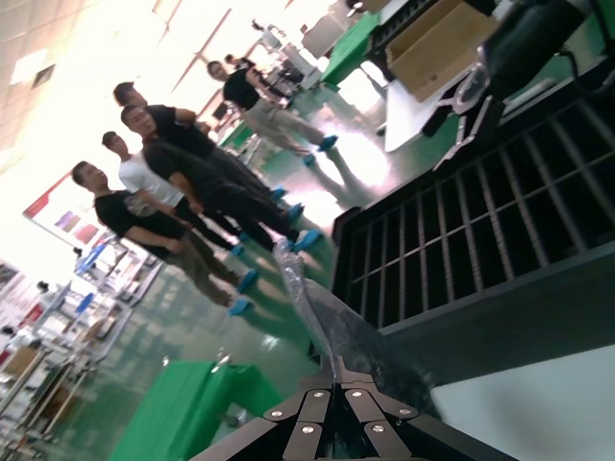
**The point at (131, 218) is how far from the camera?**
around 265.5 centimetres

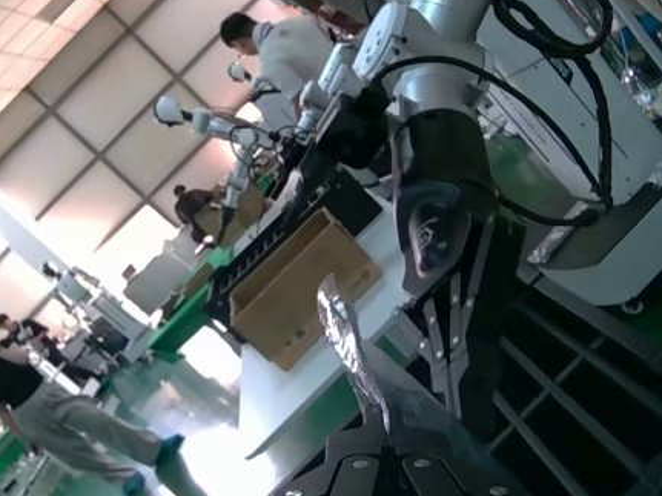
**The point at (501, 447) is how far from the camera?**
around 47.7 centimetres

